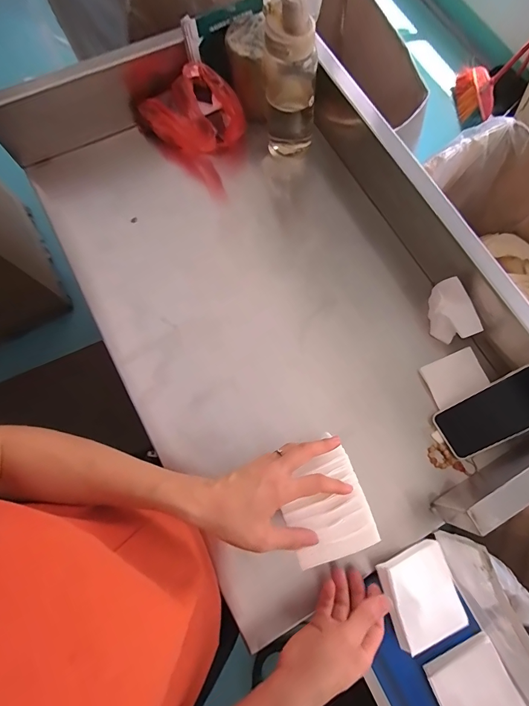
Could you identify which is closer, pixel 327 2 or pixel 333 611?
pixel 333 611

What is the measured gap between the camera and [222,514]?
340mm

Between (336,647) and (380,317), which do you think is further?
(380,317)

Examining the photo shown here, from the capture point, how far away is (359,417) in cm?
53.6

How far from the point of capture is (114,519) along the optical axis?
0.37 meters

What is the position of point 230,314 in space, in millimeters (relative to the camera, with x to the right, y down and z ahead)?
(-49, -57, 563)

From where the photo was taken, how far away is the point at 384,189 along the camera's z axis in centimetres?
56.7

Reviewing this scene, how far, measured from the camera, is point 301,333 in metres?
0.57

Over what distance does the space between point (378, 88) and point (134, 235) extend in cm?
110.0

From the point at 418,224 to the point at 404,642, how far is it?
0.56 metres

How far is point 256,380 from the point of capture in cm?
55.6

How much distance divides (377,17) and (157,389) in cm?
136.2

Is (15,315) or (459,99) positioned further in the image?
(459,99)

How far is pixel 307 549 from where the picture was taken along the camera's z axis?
381 millimetres

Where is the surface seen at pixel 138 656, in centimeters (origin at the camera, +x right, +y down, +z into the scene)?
(-8.2, 20.1, 23.7)

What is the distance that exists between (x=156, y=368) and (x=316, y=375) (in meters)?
0.24

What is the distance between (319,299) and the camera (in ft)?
1.88

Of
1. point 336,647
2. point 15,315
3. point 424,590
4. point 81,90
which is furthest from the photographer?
point 15,315

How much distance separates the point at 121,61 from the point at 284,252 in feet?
1.29

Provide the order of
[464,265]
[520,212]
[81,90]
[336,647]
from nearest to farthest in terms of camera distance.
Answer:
[336,647], [464,265], [81,90], [520,212]

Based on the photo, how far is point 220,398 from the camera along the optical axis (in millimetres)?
546

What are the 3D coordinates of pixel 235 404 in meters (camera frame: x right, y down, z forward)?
(-0.042, 0.081, 0.549)

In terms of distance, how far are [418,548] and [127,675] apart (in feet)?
1.17
